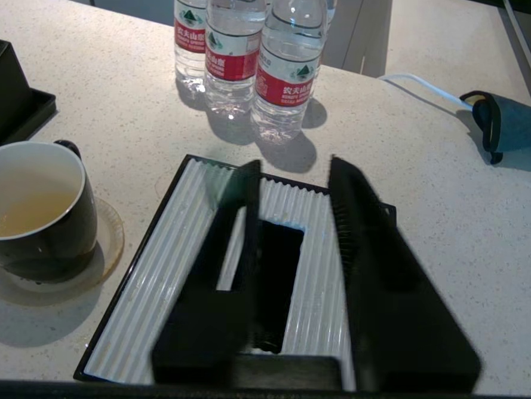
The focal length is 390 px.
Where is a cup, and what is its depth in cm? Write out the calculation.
Pixel: (21, 211)
Edge pixels: (0, 146), (46, 282)
Apparent span = sqrt((46 - 0)^2 + (282 - 146)^2) = 144 px
Real span: about 11.1 cm
Distance = focal length * real span / apparent span = 390 * 11.1 / 144 = 30.1 cm
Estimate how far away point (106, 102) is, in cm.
48.0
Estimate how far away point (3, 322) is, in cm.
30.5
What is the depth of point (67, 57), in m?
0.528
